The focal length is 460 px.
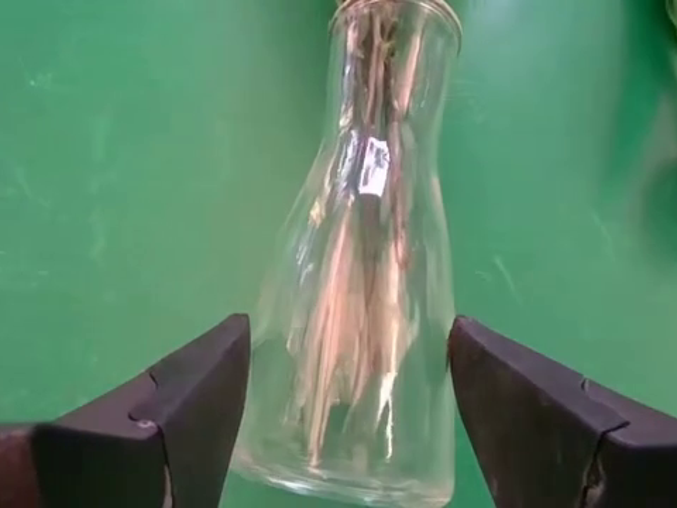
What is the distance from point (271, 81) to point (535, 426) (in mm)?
152

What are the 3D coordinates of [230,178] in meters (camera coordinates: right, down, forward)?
(-0.040, -0.027, 0.165)

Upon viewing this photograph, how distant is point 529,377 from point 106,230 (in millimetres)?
146

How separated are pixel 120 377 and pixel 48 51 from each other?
0.471 feet

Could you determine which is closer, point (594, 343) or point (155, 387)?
point (155, 387)

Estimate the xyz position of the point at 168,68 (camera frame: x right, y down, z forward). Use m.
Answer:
(-0.069, -0.075, 0.181)

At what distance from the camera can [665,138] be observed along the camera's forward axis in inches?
6.47

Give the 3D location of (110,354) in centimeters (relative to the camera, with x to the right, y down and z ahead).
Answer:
(-7.6, 3.3, 14.6)

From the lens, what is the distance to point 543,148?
0.165m

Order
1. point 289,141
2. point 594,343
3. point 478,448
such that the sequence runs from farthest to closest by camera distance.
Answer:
point 289,141 → point 594,343 → point 478,448

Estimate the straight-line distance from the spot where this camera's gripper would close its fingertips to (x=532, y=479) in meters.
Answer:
0.047

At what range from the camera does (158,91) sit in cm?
17.8

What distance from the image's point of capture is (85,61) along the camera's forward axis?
0.605ft

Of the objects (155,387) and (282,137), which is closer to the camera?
(155,387)

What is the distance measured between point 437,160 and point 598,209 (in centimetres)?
5.5

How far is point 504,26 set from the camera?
0.597ft

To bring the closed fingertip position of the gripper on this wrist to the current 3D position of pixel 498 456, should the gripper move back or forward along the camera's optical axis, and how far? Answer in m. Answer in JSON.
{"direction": "back", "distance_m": 0.025}

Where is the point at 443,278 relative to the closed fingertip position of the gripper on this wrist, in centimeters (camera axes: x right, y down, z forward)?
(3.0, -1.2, 4.1)

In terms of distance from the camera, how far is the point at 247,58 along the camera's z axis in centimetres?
18.1

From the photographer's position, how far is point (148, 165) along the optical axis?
0.551 ft

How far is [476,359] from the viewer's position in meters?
0.092

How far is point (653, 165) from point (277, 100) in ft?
0.441

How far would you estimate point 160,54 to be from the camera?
184mm

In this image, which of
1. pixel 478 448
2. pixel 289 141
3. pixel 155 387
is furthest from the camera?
pixel 289 141

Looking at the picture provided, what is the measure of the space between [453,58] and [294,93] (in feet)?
0.204

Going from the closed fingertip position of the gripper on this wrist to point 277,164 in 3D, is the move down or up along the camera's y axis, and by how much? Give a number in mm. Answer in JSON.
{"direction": "up", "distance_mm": 53}

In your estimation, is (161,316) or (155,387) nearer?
(155,387)
